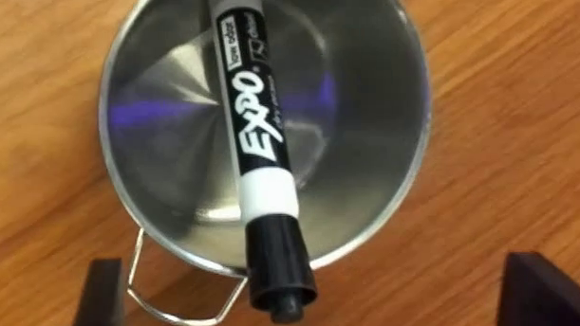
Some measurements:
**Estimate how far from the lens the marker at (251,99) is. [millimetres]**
The camera is 208 millimetres from the marker at (251,99).

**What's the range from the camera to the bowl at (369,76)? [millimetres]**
230 millimetres or so.

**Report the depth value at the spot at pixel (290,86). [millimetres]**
258 millimetres or so.

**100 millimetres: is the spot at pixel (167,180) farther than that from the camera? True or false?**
True

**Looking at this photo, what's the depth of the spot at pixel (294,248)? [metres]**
About 0.184 metres from the camera.

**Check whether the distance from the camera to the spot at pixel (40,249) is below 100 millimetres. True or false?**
False

